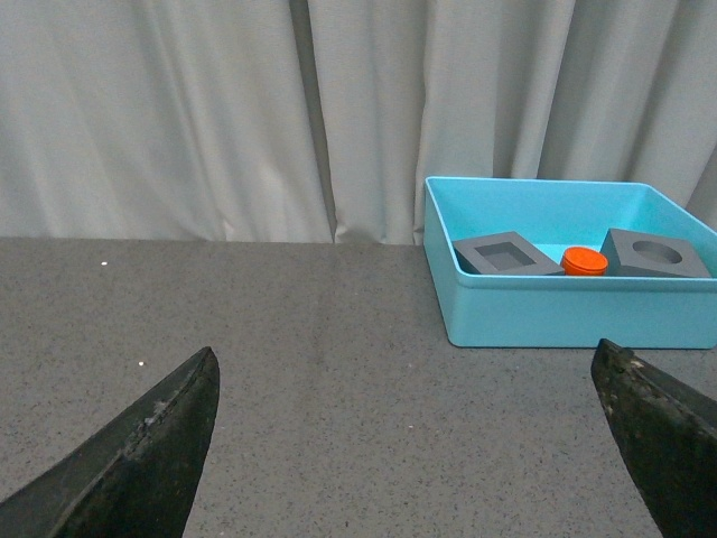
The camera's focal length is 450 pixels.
At which pixel can you see the box, and how far away, in cm?
Answer:
[560, 315], 45.2 cm
